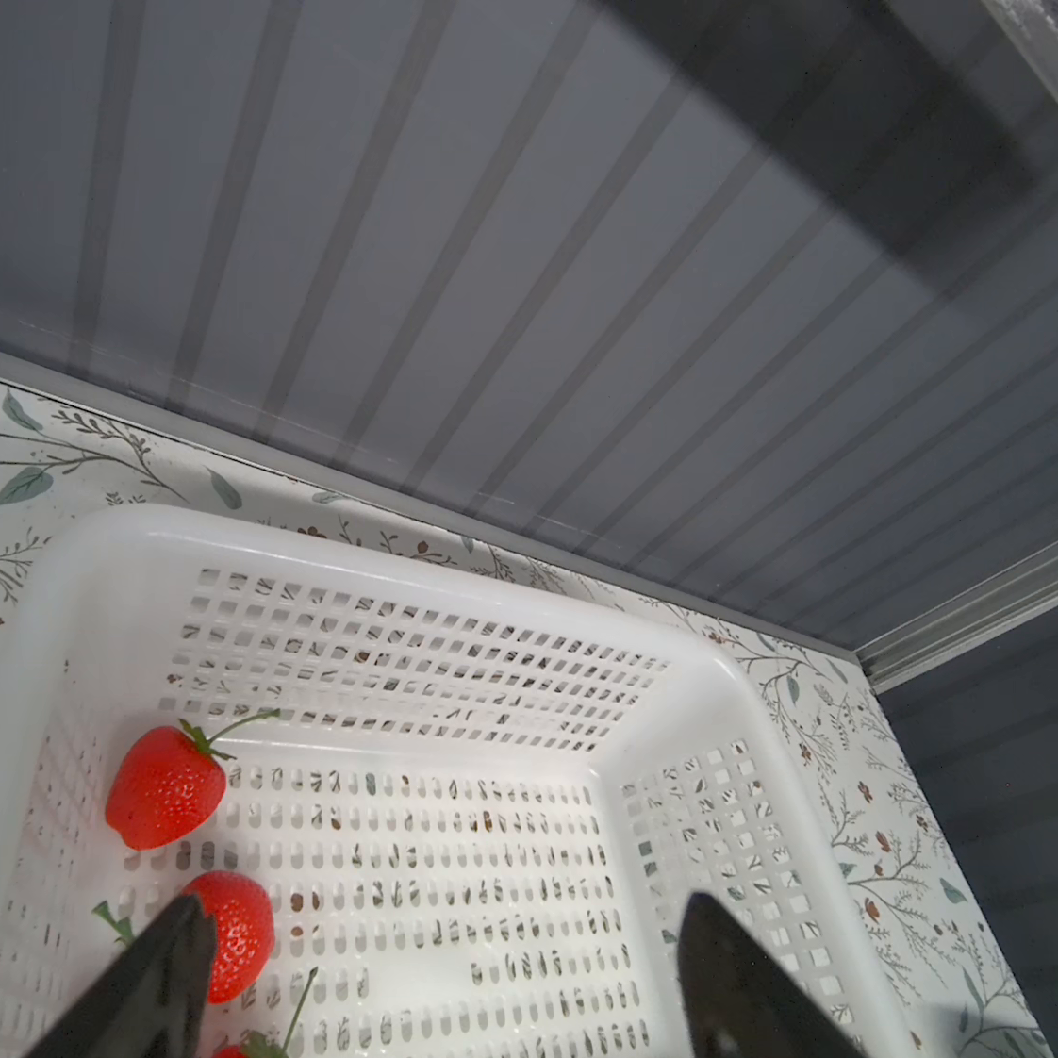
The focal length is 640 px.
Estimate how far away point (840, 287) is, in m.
0.380
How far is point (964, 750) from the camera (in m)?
0.641
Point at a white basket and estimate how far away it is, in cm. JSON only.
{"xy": [519, 768], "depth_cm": 36.9}
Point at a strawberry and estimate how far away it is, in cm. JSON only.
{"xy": [167, 791], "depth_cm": 24.2}
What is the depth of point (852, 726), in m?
0.598
